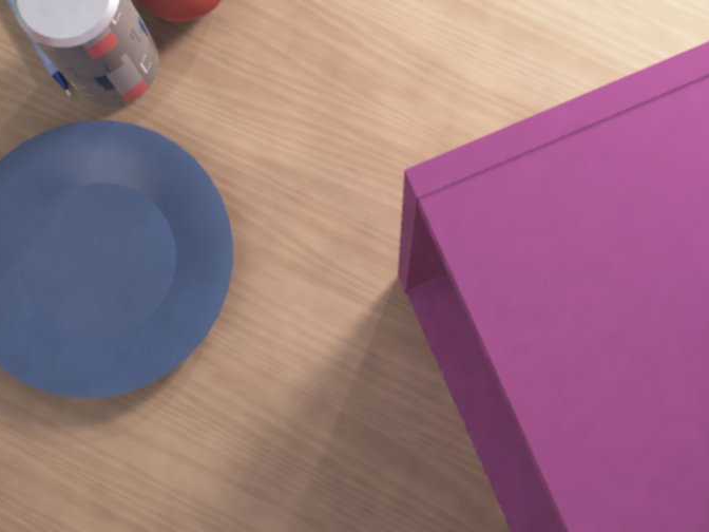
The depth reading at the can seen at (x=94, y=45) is 0.648 m.
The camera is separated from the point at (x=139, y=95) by 0.749 m.
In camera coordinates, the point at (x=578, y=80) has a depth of 0.748 m.
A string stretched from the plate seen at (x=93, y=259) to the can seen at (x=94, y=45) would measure 0.157 m.
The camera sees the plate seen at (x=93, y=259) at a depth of 0.732 m.
